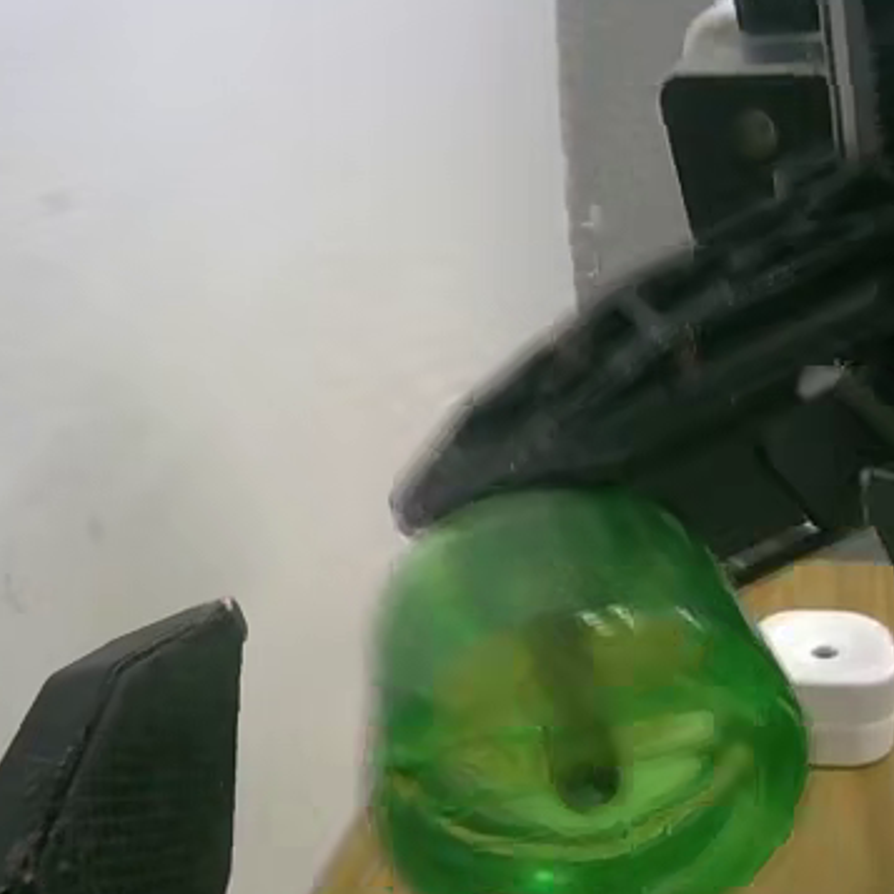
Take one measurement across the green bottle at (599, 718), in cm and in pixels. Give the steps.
Real size ≈ 4.3 cm
Endpoints: (376, 718), (800, 718)
Apparent size = 800 − 376 = 424 px
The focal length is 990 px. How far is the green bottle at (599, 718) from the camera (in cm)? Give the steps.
Depth = focal length × real size / apparent size = 990 × 4.3 / 424 = 10.0 cm
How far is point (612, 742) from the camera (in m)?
0.10
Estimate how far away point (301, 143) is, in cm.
37.2
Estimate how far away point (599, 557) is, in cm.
10.5
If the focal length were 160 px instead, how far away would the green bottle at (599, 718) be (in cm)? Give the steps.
Depth = focal length × real size / apparent size = 160 × 4.3 / 424 = 1.6 cm
